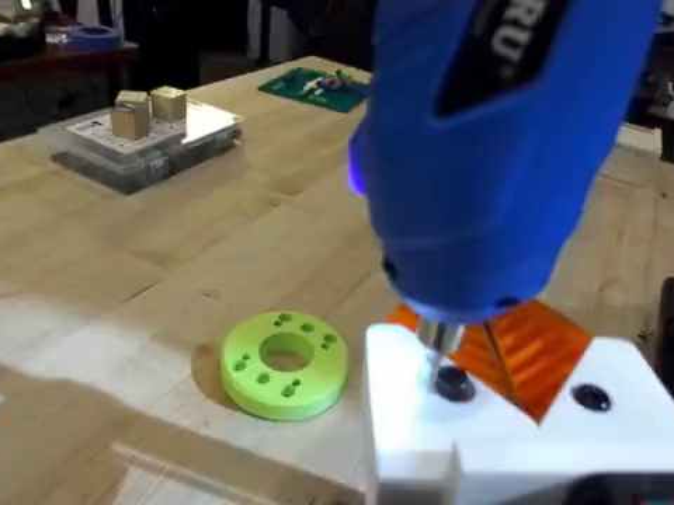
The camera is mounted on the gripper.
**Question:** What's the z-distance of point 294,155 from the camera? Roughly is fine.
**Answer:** 660 mm

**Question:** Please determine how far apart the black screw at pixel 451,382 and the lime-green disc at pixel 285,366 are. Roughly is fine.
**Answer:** 282 mm

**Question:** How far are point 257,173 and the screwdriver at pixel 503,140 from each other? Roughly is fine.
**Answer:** 554 mm

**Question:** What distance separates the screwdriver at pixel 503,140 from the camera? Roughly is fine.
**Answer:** 68 mm

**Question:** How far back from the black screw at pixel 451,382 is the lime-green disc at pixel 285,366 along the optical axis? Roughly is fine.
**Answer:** 270 mm

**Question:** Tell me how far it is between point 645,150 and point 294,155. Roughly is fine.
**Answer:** 567 mm

